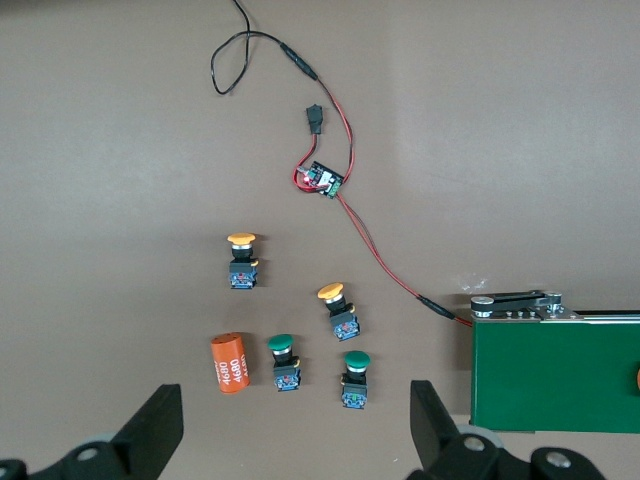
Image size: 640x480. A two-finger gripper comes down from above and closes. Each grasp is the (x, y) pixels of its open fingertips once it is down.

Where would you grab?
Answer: [[209, 366], [260, 356]]

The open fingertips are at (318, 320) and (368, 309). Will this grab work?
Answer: Yes

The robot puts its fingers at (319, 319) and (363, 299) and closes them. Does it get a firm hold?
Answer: Yes

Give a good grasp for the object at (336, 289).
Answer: [[323, 315], [359, 302]]

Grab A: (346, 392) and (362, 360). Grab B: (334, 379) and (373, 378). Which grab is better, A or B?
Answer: B

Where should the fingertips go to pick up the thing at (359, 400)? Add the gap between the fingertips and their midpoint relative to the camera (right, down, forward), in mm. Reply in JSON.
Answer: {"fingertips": [[335, 374], [373, 378]], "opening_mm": 57, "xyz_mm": [47, 200, 585]}

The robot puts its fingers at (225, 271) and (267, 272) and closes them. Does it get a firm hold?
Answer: Yes

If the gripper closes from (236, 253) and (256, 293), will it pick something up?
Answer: No

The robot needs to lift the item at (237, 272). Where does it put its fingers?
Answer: [[227, 259], [266, 260]]

